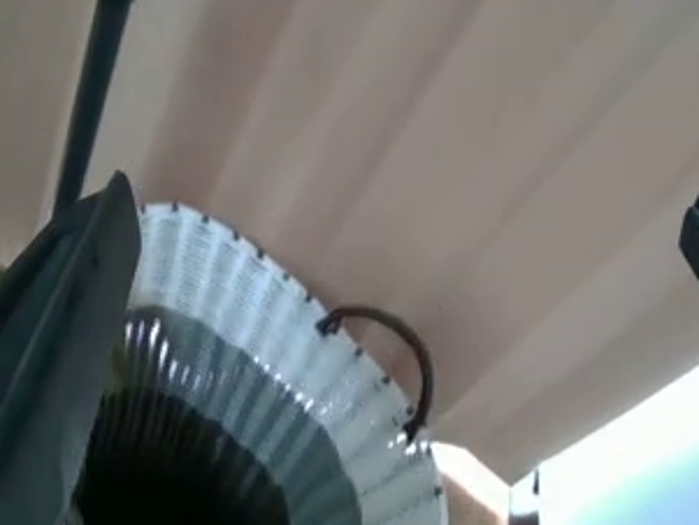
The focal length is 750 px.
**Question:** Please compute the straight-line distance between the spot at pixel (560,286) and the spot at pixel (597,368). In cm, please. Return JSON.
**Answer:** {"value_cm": 15.4}

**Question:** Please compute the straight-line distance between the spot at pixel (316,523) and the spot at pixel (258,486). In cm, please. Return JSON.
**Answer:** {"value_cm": 11.6}

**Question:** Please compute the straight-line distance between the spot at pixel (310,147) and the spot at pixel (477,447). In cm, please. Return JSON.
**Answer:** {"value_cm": 57.0}

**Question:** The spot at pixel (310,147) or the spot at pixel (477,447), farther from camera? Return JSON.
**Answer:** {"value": "spot at pixel (477,447)"}

